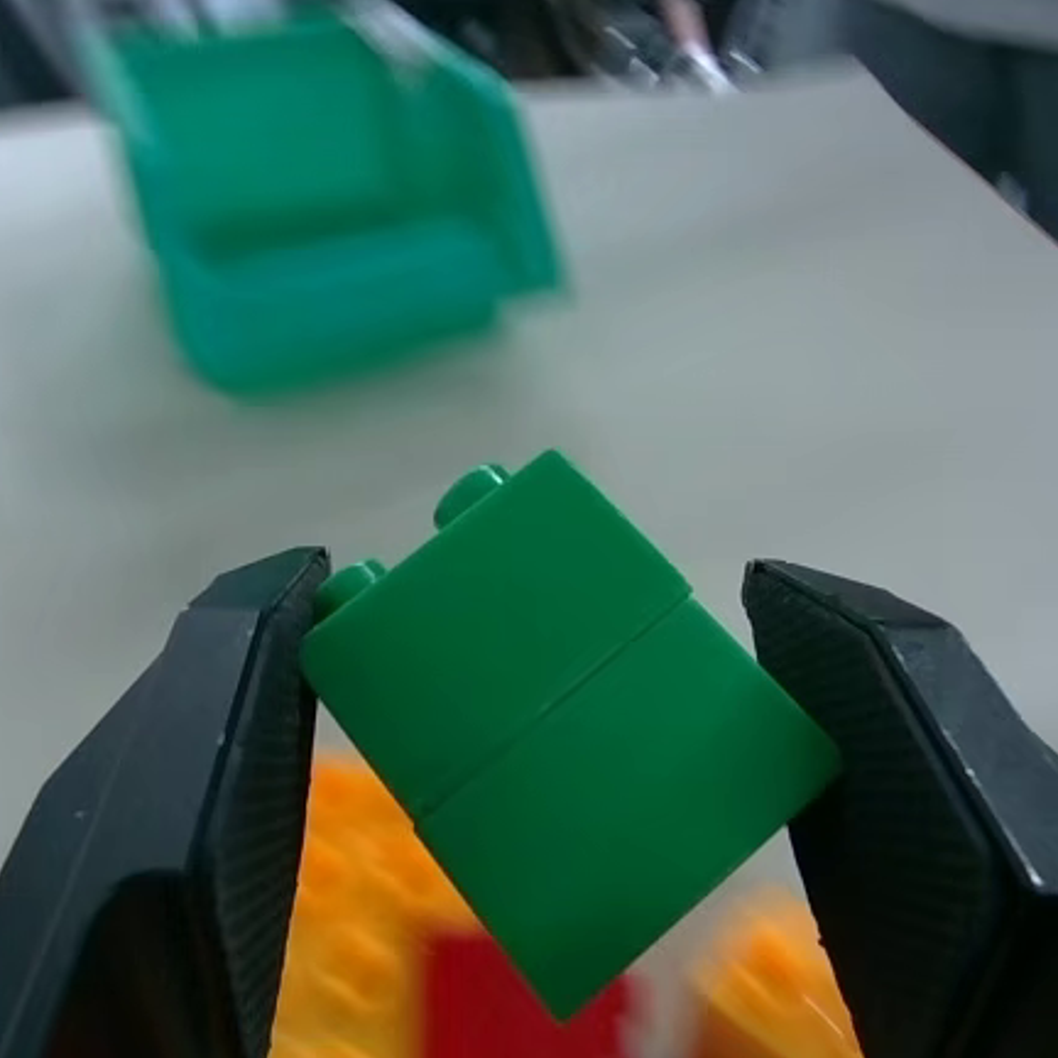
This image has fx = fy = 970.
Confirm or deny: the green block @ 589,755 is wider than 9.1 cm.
Nope
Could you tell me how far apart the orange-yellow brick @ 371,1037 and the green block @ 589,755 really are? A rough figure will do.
8 cm
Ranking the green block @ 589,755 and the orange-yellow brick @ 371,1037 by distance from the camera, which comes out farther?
The orange-yellow brick
